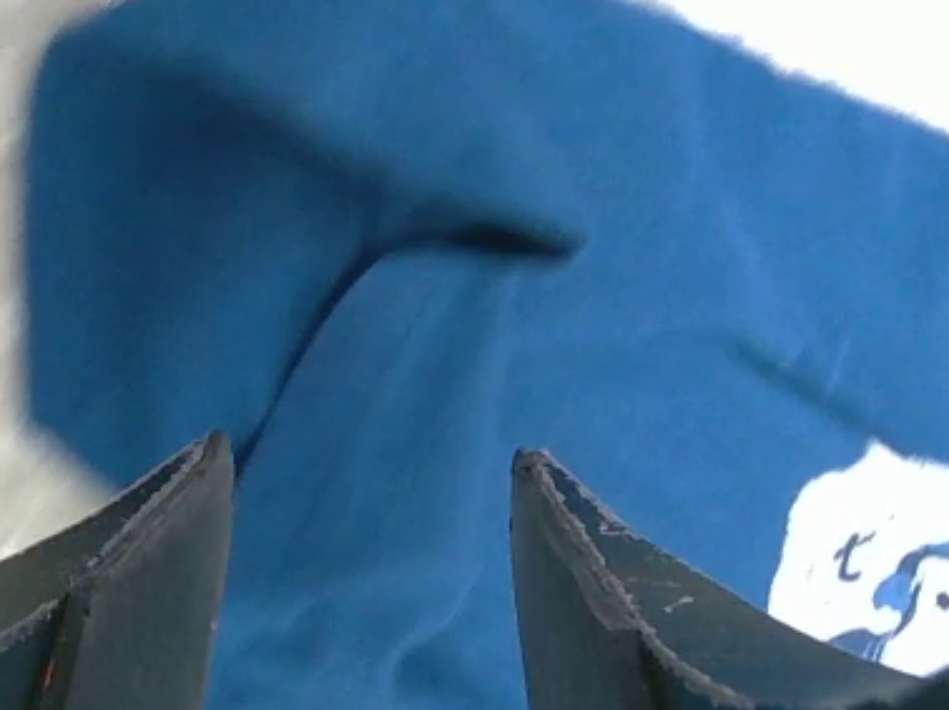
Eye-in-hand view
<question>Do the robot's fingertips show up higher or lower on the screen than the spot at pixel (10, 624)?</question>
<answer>Higher.</answer>
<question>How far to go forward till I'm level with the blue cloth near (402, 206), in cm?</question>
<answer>About 8.3 centimeters.</answer>
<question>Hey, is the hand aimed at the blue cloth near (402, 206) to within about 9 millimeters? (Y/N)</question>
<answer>N.</answer>
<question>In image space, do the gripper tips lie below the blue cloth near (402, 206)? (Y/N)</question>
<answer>Y.</answer>
